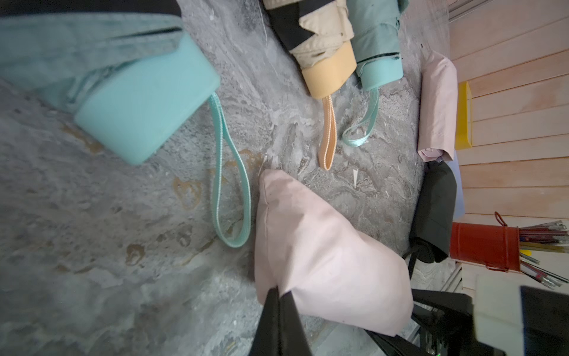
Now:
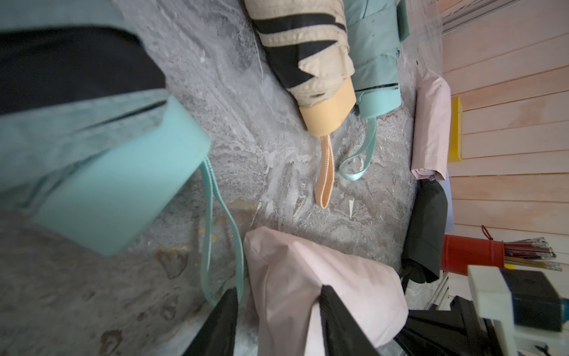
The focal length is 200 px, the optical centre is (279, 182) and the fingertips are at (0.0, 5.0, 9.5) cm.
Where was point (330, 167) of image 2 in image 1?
[332, 128]
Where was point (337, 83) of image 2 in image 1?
[337, 42]
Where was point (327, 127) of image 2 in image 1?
[328, 87]
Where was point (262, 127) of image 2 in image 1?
[266, 86]
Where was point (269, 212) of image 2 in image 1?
[275, 166]
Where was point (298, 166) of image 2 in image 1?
[302, 128]
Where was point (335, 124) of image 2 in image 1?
[336, 84]
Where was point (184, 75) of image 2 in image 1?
[196, 29]
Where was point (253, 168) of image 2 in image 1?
[259, 122]
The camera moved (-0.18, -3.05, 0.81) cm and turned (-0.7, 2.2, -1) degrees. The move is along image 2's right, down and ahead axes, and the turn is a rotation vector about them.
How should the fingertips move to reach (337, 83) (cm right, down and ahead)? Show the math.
Match in image 1: (337, 42)
Lens distortion: small
Corrected for the turn = (337, 42) rotated by (0.7, -2.2, 1) degrees = (332, 41)
Disparity in y = 41 - 83 = -42 px
Pixels from centre = 41 - 182 = -141 px
Depth = (focal length × move down - pixels from centre × move ahead) / disparity = (200 × (-3.05) - (-141) × 0.81) / (-42) = (-610 - (-114.21)) / (-42) = -495.79 / (-42) = 11.8 cm
Right of the camera ≈ 3.5 cm
Down from the camera ≈ -5.5 cm
Offset = (right, down, depth) - fingertips = (3.5, -5.5, 11.8) - (0.0, 5.0, 9.5) = (3.5, -10.5, 2.3) cm
Between the fingers? no
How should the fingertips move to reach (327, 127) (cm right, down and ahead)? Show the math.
Match in image 1: (328, 87)
Lens distortion: small
Corrected for the turn = (328, 87) rotated by (0.7, -2.2, 1) degrees = (322, 86)
Disparity in y = 86 - 127 = -41 px
Pixels from centre = 86 - 182 = -96 px
Depth = (focal length × move down - pixels from centre × move ahead) / disparity = (200 × (-3.05) - (-96) × 0.81) / (-41) = (-610 - (-77.76)) / (-41) = -532.24 / (-41) = 13.0 cm
Right of the camera ≈ 3.2 cm
Down from the camera ≈ -3.4 cm
Offset = (right, down, depth) - fingertips = (3.2, -3.4, 13.0) - (0.0, 5.0, 9.5) = (3.2, -8.4, 3.5) cm
Between the fingers? no
